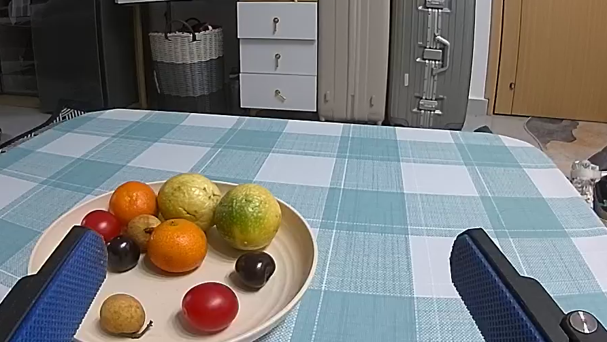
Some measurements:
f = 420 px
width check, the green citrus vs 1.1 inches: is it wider Yes.
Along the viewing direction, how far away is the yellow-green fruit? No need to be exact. Around 12 inches.
